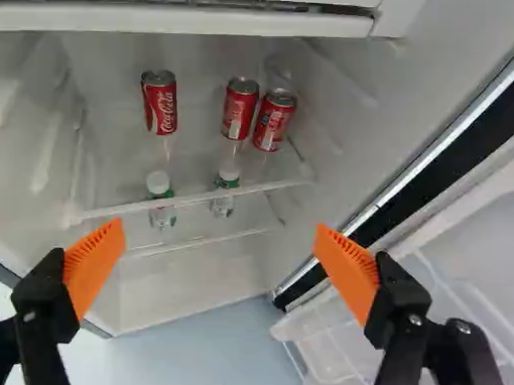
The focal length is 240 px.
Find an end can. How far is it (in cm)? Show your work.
Pixel: (274, 121)
Endpoints: (259, 150), (284, 90)
Span in pixels = sqrt((284 - 259)^2 + (150 - 90)^2) = 65 px
Actual span ≈ 11.2 cm
Distance from the camera = focal length * actual span / span in pixels = 240 * 11.2 / 65 = 41.4 cm
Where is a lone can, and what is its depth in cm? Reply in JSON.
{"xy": [161, 104], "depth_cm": 40.2}
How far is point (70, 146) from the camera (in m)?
0.37
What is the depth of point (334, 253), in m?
0.15
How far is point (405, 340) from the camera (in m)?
0.10
